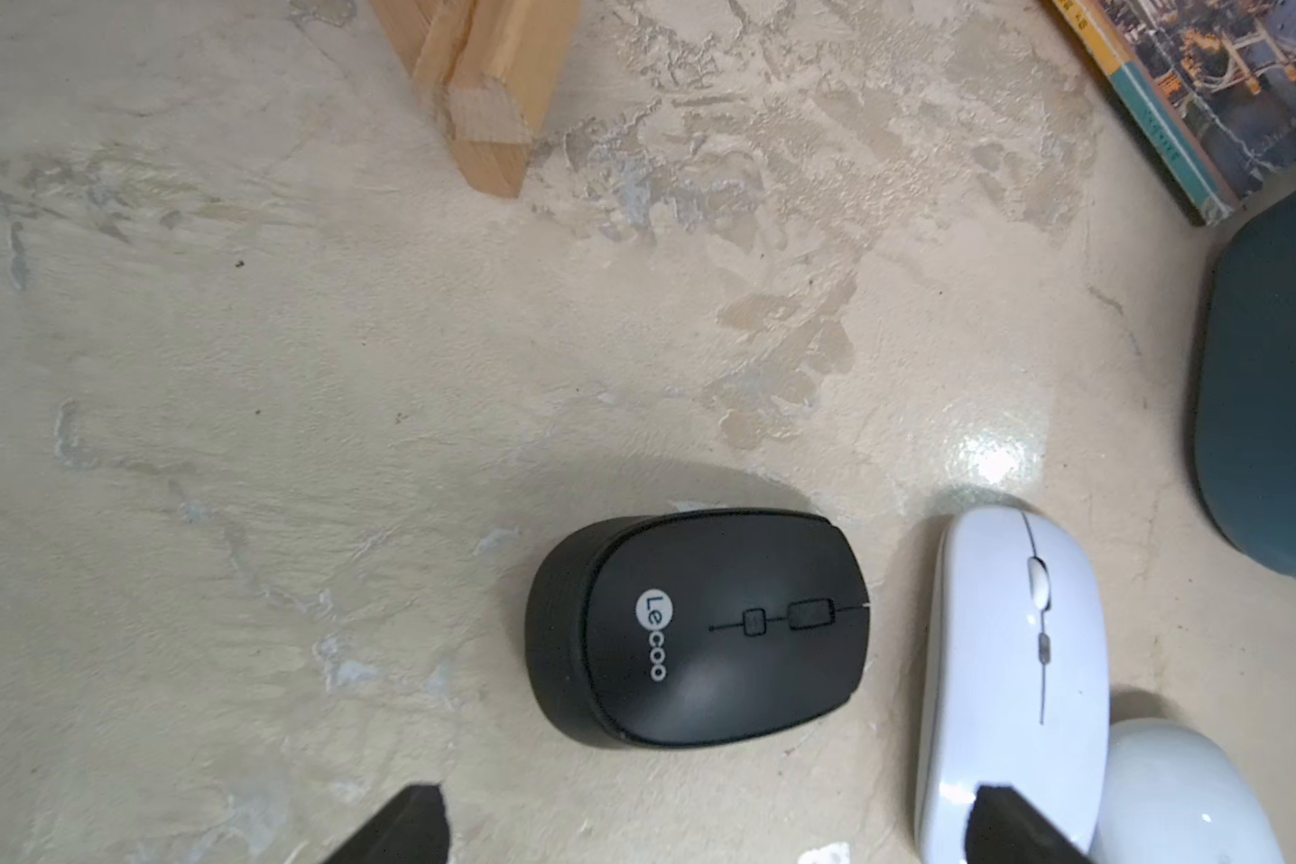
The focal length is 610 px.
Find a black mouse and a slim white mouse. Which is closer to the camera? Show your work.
Black mouse: at (698, 619), depth ≈ 15.0 cm
Slim white mouse: at (1016, 692), depth ≈ 17.3 cm
Depths: 15.0 < 17.3
Closer to the camera: black mouse
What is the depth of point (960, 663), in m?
0.170
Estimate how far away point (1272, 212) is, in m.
0.222
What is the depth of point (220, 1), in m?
0.179
